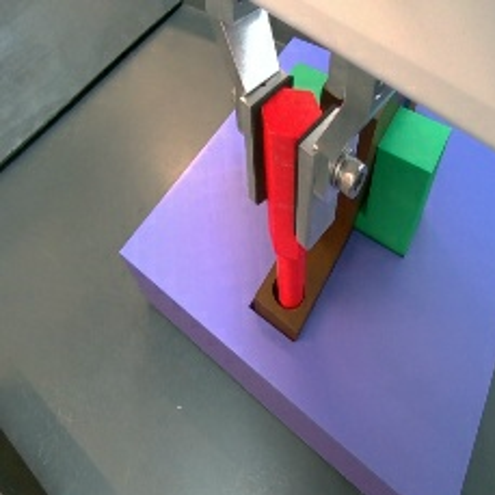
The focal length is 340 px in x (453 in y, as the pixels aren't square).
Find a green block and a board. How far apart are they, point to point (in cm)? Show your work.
Green block: at (403, 176), depth: about 18.2 cm
Board: at (424, 400), depth: about 17.9 cm
Difference in the image plane: about 9.1 cm
Depth difference = 18.2 - 17.9 = 0.3 cm
Total distance = sqrt(difference in the image plane^2 + depth difference^2) = sqrt(9.1^2 + 0.3^2) = 9.1 cm
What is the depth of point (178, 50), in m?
0.430
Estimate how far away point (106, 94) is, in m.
0.403
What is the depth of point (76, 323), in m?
0.276
